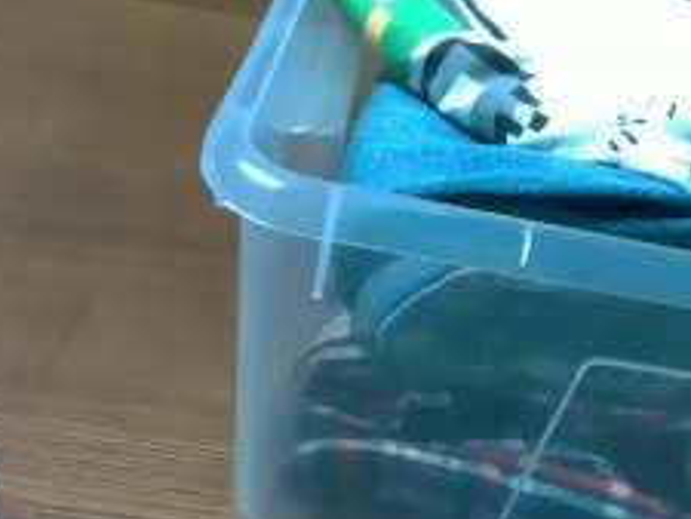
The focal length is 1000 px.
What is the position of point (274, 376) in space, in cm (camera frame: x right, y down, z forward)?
(-1.7, 2.9, 26.0)

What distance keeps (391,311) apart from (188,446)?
0.403ft

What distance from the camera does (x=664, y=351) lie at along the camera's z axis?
0.776 feet

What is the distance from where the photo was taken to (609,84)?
0.313 meters

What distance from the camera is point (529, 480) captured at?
27.5 cm

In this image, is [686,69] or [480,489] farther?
[686,69]

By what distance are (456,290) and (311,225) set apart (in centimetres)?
3.8

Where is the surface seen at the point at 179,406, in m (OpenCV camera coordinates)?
(-0.053, 0.048, 0.346)

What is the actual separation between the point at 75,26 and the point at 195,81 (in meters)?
0.085

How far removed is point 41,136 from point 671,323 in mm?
327

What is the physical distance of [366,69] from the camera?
36.3cm

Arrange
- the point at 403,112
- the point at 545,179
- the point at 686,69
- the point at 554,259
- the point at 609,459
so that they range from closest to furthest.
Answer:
the point at 554,259
the point at 545,179
the point at 609,459
the point at 403,112
the point at 686,69

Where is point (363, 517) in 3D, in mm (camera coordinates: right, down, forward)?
(6, 72, 290)

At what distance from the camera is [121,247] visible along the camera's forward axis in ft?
1.346

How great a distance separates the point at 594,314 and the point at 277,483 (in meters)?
0.106

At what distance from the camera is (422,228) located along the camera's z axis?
8.36 inches

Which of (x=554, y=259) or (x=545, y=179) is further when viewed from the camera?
(x=545, y=179)

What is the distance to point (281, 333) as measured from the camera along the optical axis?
24.9 centimetres

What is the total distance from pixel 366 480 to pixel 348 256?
8.2cm

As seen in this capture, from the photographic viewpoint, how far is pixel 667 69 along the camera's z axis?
1.155 ft

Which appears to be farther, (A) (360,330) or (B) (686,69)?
(B) (686,69)

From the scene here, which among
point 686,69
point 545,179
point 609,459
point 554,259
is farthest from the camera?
point 686,69

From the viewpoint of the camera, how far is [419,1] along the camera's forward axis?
346 mm
